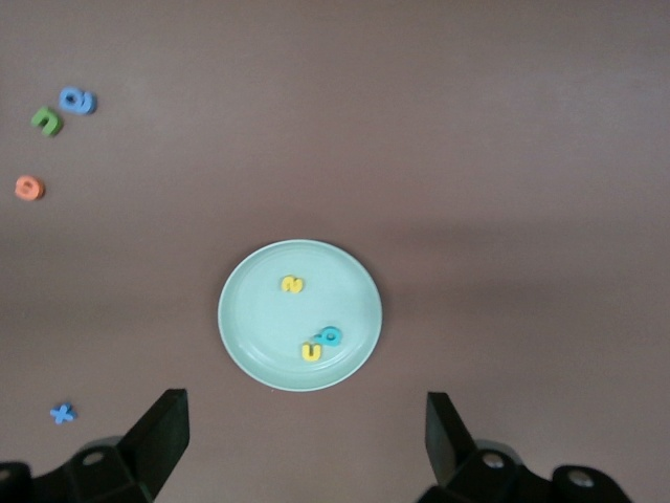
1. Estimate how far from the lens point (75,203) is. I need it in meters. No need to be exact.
0.47 meters
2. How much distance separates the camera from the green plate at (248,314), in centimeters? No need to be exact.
51 centimeters
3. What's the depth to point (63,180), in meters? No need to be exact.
0.47 meters
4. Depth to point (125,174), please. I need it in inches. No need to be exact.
18 inches
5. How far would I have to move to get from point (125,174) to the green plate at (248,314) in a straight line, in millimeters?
221 millimeters
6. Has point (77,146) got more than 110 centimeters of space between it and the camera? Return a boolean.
false
